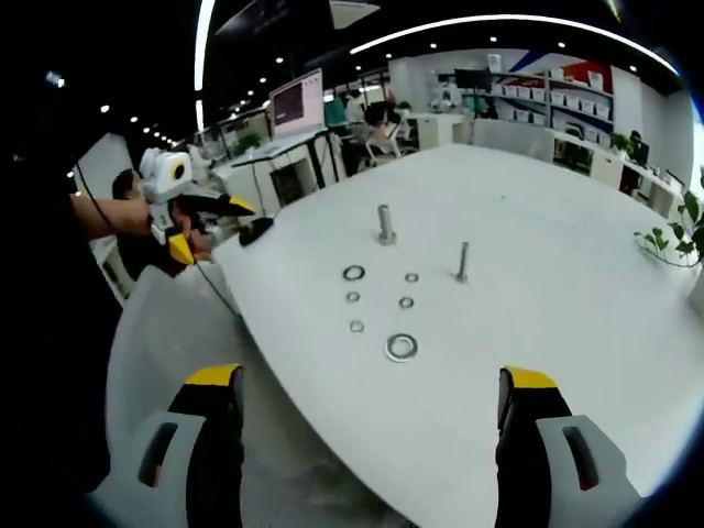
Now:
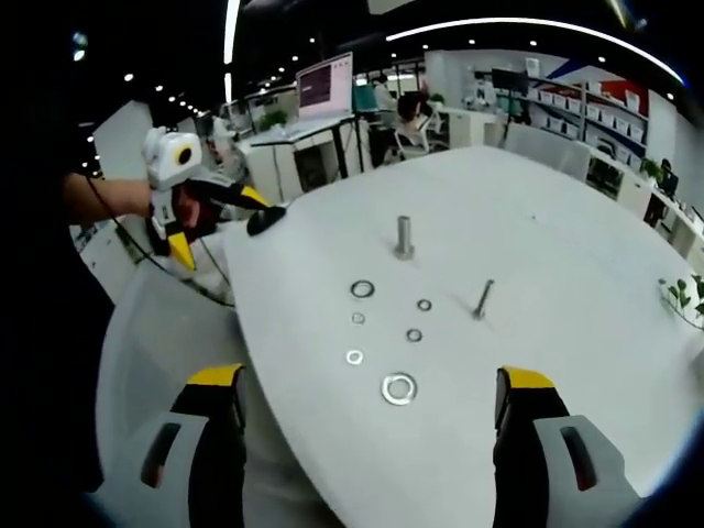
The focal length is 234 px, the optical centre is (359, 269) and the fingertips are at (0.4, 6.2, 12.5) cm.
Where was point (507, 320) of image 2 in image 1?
[488, 282]
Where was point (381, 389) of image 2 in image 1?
[384, 350]
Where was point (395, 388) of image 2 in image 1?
[396, 348]
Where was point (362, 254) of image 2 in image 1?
[349, 246]
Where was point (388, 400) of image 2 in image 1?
[391, 359]
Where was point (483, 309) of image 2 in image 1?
[464, 272]
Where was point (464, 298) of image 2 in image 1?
[446, 266]
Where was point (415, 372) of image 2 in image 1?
[412, 332]
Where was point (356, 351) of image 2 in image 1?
[357, 322]
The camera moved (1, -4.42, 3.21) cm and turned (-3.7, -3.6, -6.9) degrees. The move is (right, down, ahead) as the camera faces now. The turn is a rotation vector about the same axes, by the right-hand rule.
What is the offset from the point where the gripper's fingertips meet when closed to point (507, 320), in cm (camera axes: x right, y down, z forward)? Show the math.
Same point in image 1: (488, 282)
Lens distortion: too large to triangulate
Estimated depth ≈ 24.4 cm
Right of the camera ≈ 18.4 cm
Down from the camera ≈ 6.4 cm
From the fingertips = (right, down, depth) - fingertips = (18.4, 6.4, 24.4) - (0.4, 6.2, 12.5) = (18.0, 0.2, 11.9) cm
Is that point where the fingertips would close? no
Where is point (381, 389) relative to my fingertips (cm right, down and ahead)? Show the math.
Same point in image 1: (384, 350)
Lens distortion: too large to triangulate
Estimated depth ≈ 21.2 cm
Right of the camera ≈ 2.1 cm
Down from the camera ≈ 12.1 cm
From the fingertips = (right, down, depth) - fingertips = (2.1, 12.1, 21.2) - (0.4, 6.2, 12.5) = (1.7, 5.9, 8.7) cm
Is that point where the fingertips would close? no
